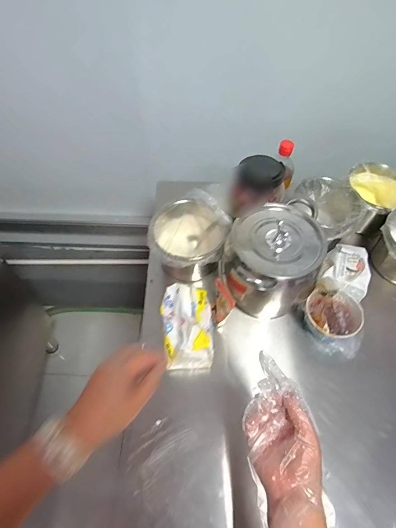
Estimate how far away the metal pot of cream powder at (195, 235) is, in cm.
71.5
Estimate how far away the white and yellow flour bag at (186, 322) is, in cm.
63.2
